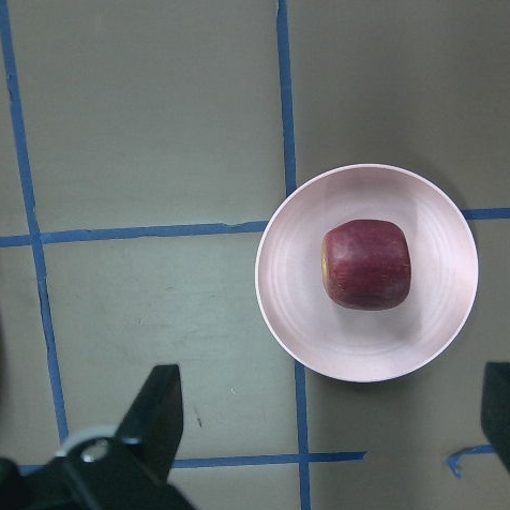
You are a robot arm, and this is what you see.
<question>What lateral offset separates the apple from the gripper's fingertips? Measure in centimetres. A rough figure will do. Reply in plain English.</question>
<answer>Measured sideways from the fingers, the position of the apple is 4 cm right.</answer>
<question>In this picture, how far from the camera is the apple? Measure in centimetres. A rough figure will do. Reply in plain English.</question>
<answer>Judging by eye, the apple is 39 cm from the camera.</answer>
